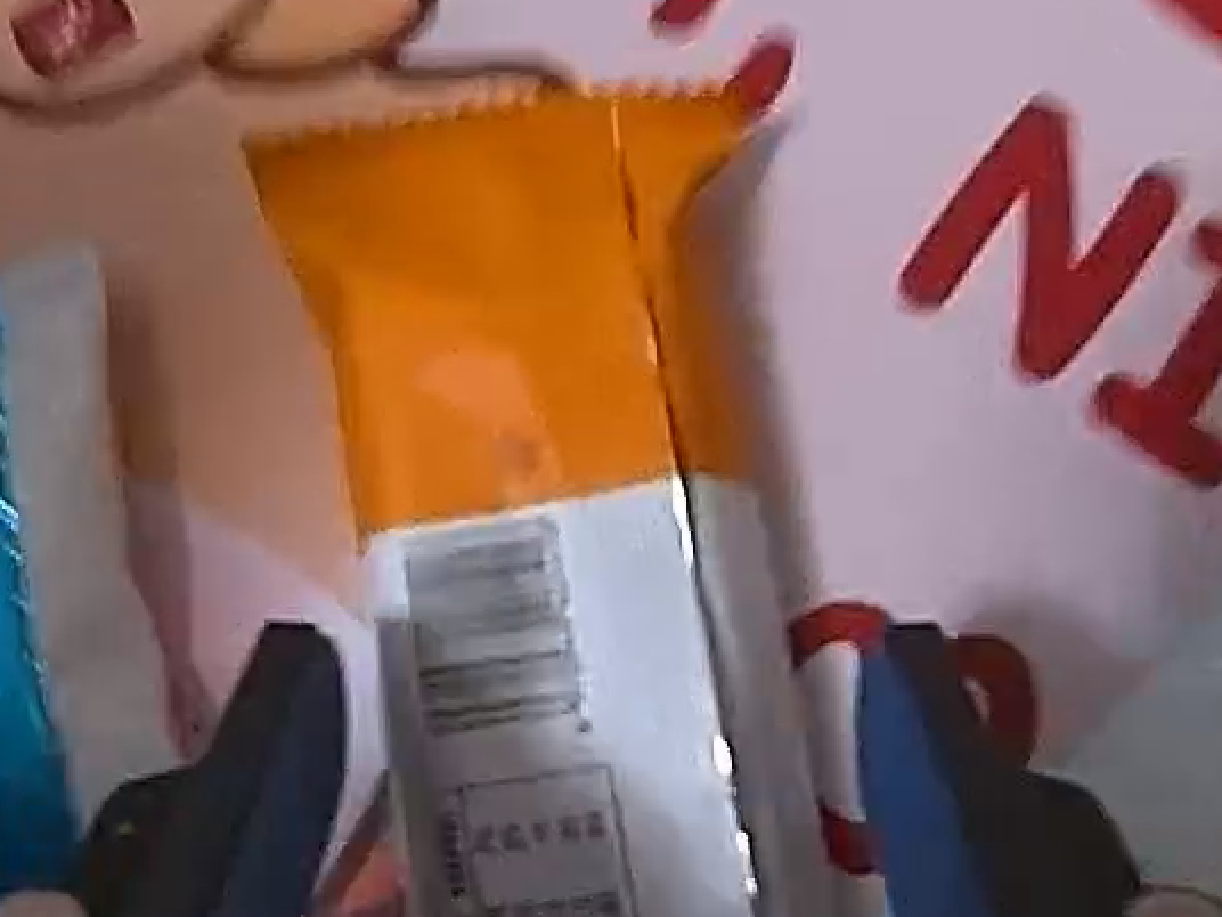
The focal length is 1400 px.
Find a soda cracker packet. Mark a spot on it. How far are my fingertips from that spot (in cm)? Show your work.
Where the fingertips would meet: pixel (609, 677), depth ~ 12.9 cm
Soda cracker packet: pixel (587, 676), depth ~ 12.5 cm
Ahead = object depth - fingertip depth = 12.5 - 12.9 = -0.4 cm
Right of the fingertips ~ -0.2 cm
Down from the fingertips ~ -0.1 cm
Total distance = sqrt(ahead**2 + right**2 + down**2) = sqrt((-0.4)**2 + (-0.2)**2 + (-0.1)**2) = 0.5 cm
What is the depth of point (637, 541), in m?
0.128
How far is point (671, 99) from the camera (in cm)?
14.9
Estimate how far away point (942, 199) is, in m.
0.159
